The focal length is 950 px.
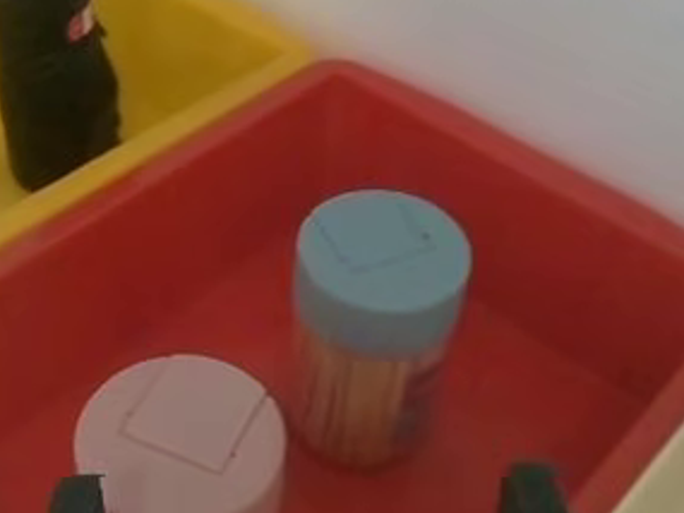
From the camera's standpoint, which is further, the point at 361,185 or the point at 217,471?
the point at 361,185

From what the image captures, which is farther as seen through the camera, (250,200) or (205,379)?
(250,200)

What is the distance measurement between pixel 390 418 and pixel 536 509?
0.433ft

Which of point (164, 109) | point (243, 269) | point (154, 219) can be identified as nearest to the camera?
point (154, 219)

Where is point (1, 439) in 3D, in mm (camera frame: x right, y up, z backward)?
(-112, -60, -299)

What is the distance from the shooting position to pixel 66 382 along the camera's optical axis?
313 millimetres

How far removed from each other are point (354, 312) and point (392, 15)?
165mm

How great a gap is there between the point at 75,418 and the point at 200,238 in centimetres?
7.8

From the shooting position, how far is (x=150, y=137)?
32.2 centimetres

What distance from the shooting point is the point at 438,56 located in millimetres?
376

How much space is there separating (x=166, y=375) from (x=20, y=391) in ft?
0.31

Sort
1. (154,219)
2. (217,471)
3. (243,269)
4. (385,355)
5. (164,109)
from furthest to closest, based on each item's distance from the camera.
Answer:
(164,109) → (243,269) → (154,219) → (385,355) → (217,471)

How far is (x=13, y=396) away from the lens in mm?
295

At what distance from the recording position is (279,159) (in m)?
0.36

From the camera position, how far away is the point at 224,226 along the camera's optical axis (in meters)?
0.35

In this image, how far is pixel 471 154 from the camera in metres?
0.34

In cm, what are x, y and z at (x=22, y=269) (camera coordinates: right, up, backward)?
(-9.5, -0.4, -27.4)

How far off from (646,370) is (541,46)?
0.12 m

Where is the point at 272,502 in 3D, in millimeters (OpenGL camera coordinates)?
(-16, -57, -218)

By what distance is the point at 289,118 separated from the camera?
35.3 cm

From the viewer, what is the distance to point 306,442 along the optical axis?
1.031 feet

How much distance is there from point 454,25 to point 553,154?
62 millimetres

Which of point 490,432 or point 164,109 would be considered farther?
point 164,109
